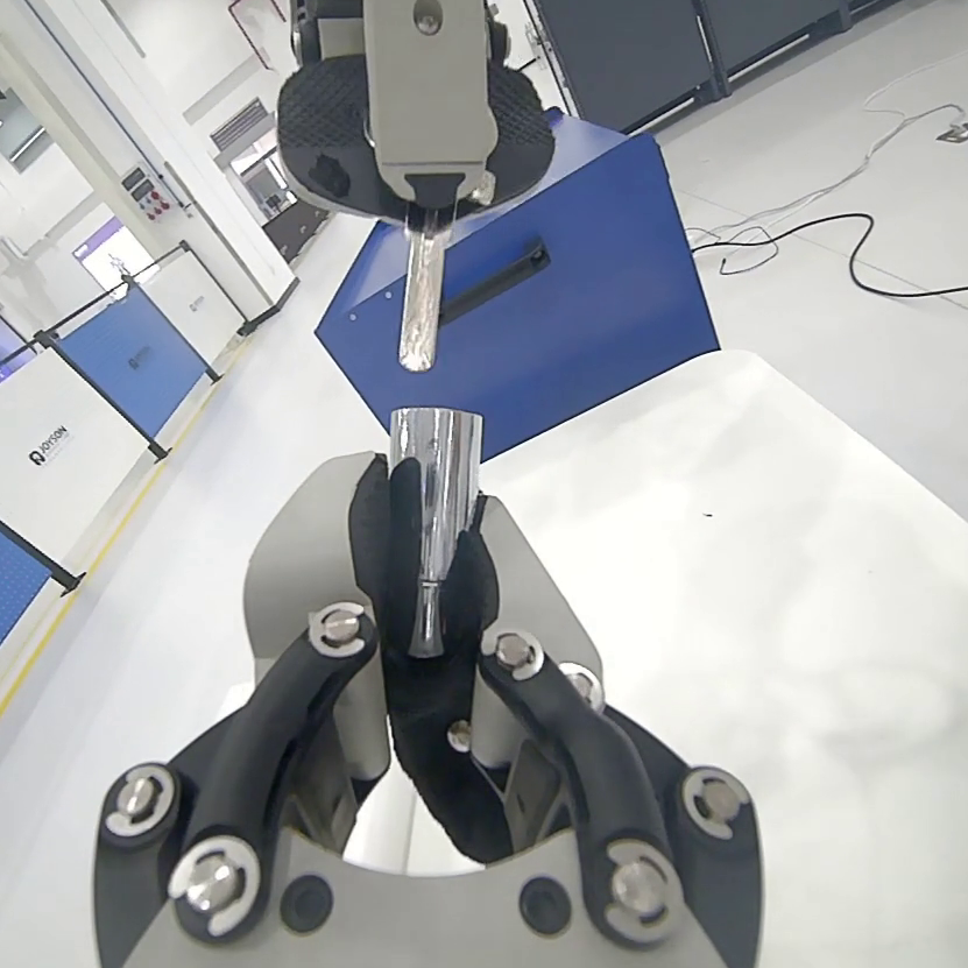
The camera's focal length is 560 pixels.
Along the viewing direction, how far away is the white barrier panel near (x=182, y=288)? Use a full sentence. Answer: The distance from the camera to the white barrier panel near (x=182, y=288) comes out to 5.582 meters.
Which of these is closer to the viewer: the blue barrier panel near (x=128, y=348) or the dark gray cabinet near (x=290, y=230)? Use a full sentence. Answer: Of the blue barrier panel near (x=128, y=348) and the dark gray cabinet near (x=290, y=230), the one in front from the camera's view is the blue barrier panel.
